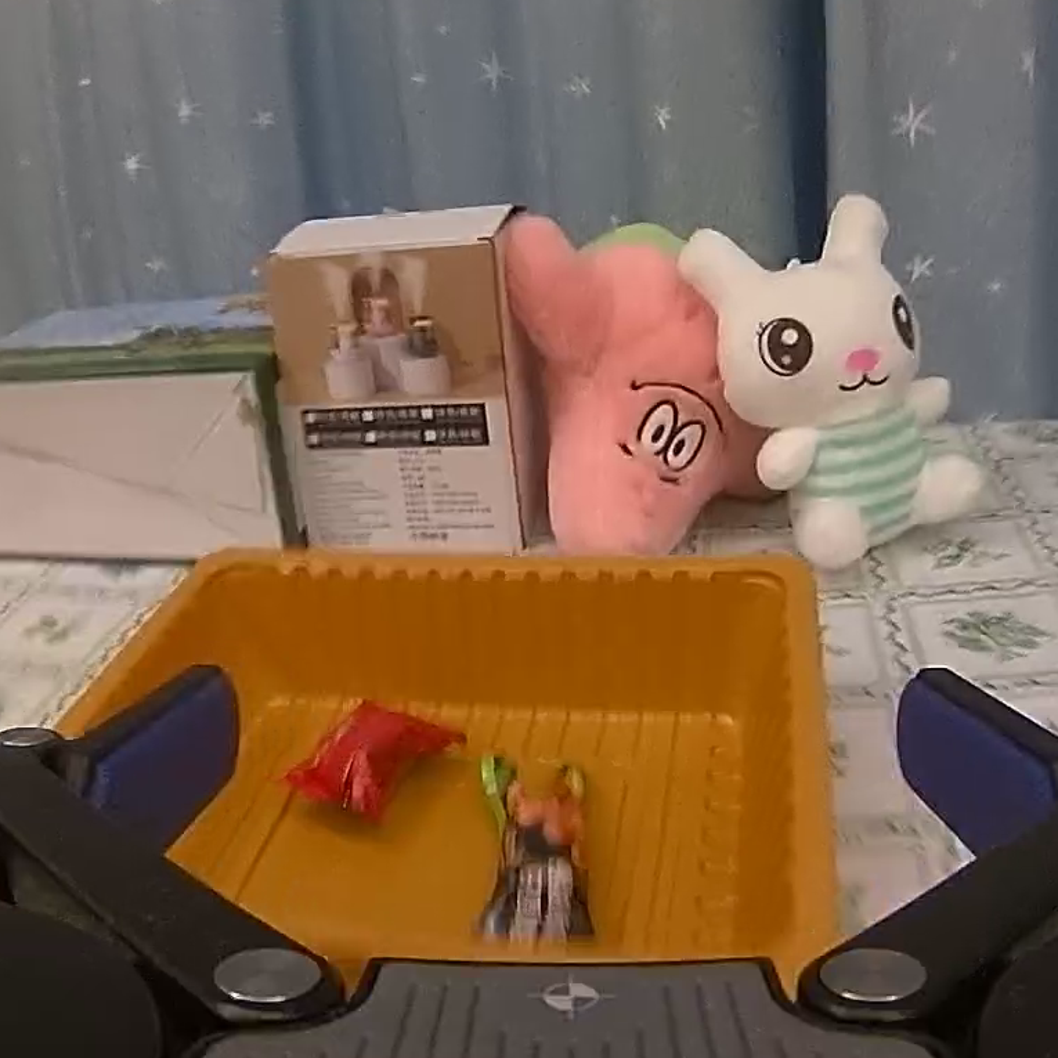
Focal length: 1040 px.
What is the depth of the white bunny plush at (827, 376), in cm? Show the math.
Physical size ≈ 10.3 cm
Edge pixels: (736, 412), (917, 342)
Size in the image = √((917 − 736)² + (412 − 342)²) = 194 px
Depth = focal length × physical size / size in the image = 1040 × 10.3 / 194 = 55.2 cm
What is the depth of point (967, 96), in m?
0.635
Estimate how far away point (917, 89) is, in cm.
64.5
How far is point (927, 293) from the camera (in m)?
0.691
